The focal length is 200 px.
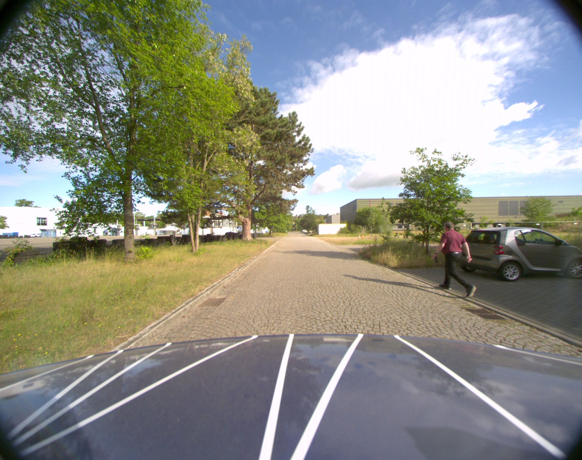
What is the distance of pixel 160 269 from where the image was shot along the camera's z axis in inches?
292

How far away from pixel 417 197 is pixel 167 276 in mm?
11531

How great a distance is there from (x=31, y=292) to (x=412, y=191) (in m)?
13.6

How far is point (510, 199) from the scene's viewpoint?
5989cm

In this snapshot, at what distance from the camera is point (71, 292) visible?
186 inches

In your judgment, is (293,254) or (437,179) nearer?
(437,179)

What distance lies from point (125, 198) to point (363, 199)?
60.4 meters

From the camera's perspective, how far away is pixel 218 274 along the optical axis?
7.08 metres

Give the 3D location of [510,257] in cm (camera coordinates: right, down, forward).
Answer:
(623, 71, 583)

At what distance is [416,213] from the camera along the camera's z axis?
9159mm

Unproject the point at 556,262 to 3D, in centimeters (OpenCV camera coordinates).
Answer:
(745, 83, 576)

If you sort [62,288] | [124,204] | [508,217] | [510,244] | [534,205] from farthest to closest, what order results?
[508,217], [534,205], [124,204], [510,244], [62,288]

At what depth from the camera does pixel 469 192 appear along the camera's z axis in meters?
8.79

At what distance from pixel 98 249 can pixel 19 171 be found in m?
4.83

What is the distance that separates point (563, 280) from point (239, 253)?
12501mm

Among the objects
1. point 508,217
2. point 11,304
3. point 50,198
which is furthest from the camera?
point 508,217

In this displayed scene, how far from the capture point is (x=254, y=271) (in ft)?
28.7

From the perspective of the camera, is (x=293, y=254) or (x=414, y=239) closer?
(x=414, y=239)

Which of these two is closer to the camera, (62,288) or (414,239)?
(62,288)

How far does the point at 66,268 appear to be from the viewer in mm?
7345

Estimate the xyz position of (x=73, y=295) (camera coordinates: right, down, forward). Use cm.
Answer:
(-480, 139, 449)

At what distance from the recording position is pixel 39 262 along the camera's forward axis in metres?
7.68

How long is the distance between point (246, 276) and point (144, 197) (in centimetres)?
530
